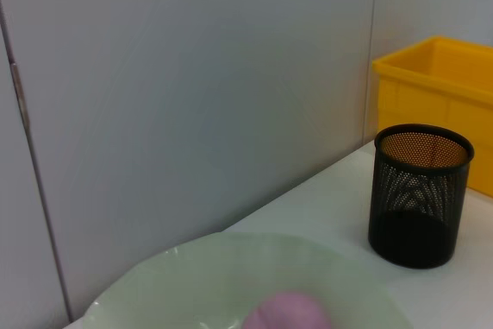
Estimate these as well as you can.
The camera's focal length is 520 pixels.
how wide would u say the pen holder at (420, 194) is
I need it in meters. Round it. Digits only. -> 0.08
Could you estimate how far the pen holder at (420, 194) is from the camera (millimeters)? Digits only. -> 437
